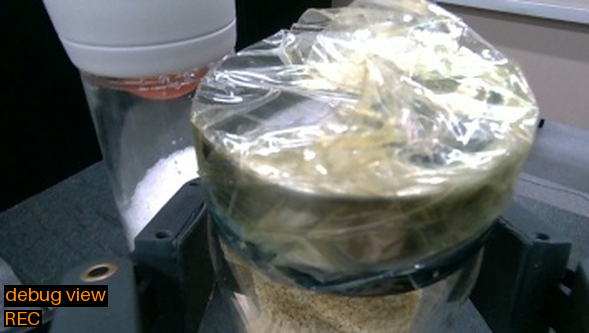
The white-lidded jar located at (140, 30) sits 4.0 inches from the camera.
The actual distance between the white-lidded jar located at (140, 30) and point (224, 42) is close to 1.1 inches.
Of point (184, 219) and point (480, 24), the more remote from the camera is point (480, 24).
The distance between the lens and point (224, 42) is 4.7 inches.
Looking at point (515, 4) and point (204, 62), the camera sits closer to point (204, 62).
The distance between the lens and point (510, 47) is 50.9 inches.
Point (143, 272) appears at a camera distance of 2.7 inches.
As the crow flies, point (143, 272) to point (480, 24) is 60.6 inches.
